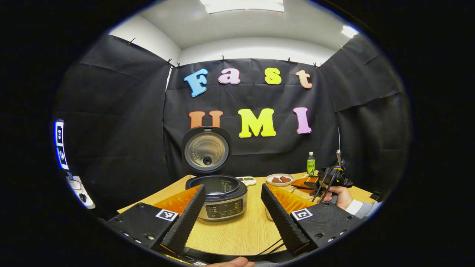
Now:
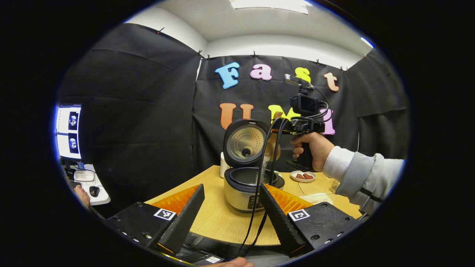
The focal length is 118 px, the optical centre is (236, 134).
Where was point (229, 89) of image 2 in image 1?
[198, 97]
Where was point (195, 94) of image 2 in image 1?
[165, 104]
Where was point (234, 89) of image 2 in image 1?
[203, 96]
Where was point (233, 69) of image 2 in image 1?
[201, 75]
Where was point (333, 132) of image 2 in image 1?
[309, 130]
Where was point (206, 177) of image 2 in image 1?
[178, 188]
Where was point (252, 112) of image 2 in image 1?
[222, 119]
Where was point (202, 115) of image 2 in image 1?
[172, 126]
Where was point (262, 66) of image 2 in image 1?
[231, 70]
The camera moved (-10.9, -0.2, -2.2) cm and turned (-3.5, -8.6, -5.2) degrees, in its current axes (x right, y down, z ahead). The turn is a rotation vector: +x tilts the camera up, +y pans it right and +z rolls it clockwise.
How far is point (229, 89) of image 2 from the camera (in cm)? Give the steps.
Match in image 1: (198, 97)
Lens distortion: too large to triangulate
Depth ≈ 108.9 cm
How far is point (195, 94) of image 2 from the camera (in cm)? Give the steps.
Match in image 1: (165, 104)
Lens distortion: too large to triangulate
Depth ≈ 109.5 cm
